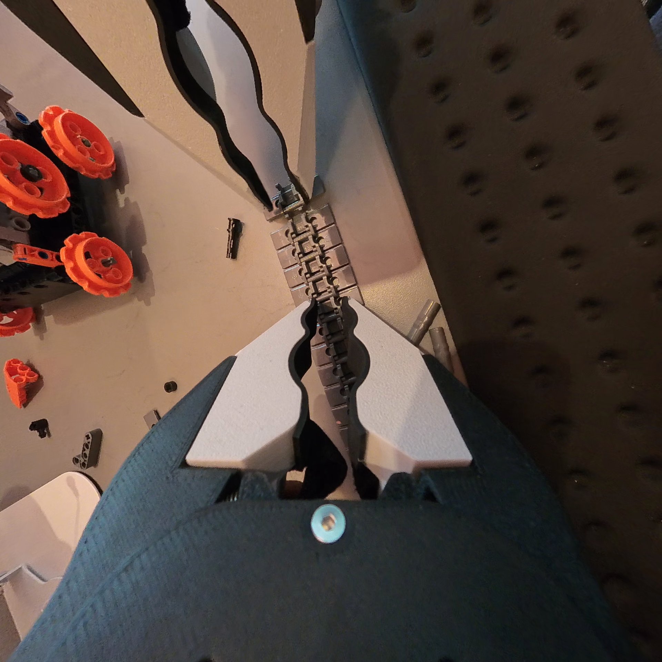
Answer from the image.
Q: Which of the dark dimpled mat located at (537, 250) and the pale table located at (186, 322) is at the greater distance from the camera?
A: The pale table.
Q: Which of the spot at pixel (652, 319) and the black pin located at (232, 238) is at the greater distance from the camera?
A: The black pin located at (232, 238).
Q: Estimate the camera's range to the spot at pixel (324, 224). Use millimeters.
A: About 157mm.
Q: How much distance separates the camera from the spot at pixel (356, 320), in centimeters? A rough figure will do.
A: About 12cm.
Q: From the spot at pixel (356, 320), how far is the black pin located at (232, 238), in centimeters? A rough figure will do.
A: About 10cm.
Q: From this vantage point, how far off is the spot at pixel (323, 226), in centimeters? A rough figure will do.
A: About 16cm.
